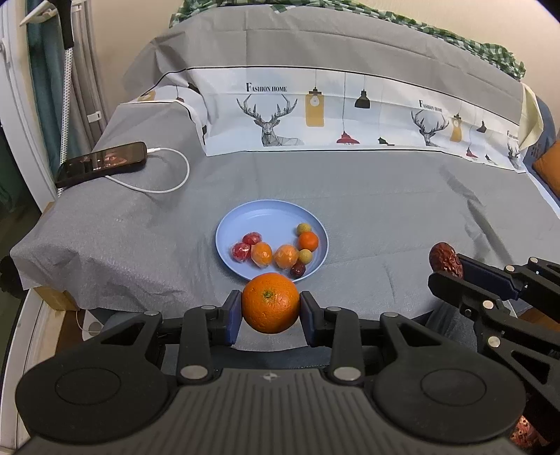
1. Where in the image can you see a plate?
(224, 241)
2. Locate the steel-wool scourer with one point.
No steel-wool scourer in view
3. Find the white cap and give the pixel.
No white cap in view
